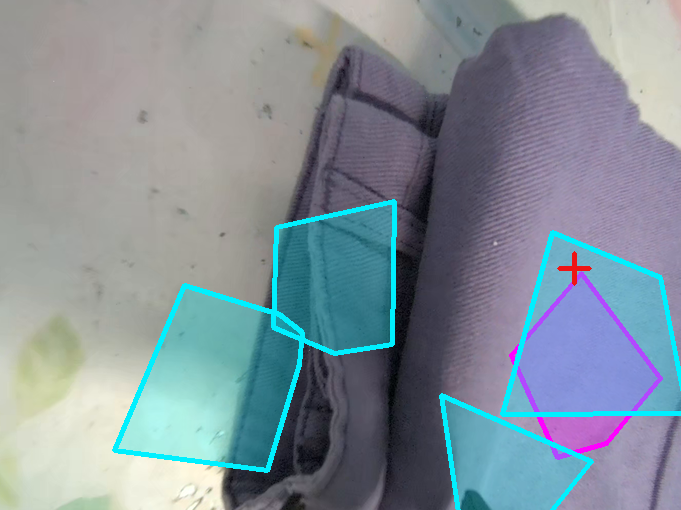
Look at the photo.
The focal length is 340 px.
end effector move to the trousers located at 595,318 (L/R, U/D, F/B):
right 8.6 cm / up 2.1 cm / forward 5.8 cm
